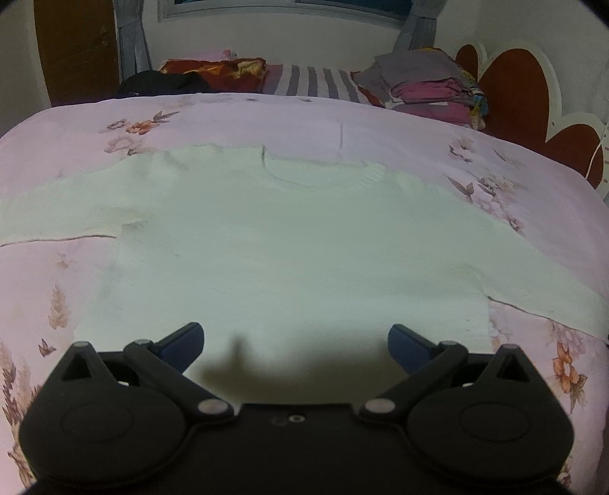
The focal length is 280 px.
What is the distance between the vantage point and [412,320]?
0.728ft

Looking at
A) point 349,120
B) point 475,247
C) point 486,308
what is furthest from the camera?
point 349,120

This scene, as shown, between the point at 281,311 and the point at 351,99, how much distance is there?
1266mm

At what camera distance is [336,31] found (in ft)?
4.39

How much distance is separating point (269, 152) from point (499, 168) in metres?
0.43

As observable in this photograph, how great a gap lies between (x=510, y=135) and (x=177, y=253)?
1454 mm

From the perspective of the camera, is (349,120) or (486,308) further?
(349,120)

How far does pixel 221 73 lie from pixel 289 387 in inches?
51.88

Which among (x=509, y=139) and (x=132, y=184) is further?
(x=509, y=139)

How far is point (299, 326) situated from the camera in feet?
0.69

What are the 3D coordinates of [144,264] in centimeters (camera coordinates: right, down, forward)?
(-14.0, 0.5, 22.8)

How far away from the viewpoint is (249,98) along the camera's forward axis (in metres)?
0.47

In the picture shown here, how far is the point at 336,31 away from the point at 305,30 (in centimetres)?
19.3

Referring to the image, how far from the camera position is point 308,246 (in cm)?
26.0

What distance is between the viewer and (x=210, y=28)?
128.8cm

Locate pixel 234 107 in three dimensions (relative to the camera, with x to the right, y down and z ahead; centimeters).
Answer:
(-11.0, -25.8, 42.6)

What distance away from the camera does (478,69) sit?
1112mm

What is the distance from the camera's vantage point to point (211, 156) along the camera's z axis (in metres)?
0.33

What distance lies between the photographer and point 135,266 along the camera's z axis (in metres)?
0.23

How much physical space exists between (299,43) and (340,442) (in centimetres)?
194.8

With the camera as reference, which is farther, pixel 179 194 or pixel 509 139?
pixel 509 139

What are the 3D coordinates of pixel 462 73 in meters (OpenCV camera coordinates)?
(0.829, -0.940, 1.028)

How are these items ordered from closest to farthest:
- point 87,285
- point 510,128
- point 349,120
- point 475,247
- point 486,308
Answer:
point 87,285 → point 486,308 → point 475,247 → point 349,120 → point 510,128
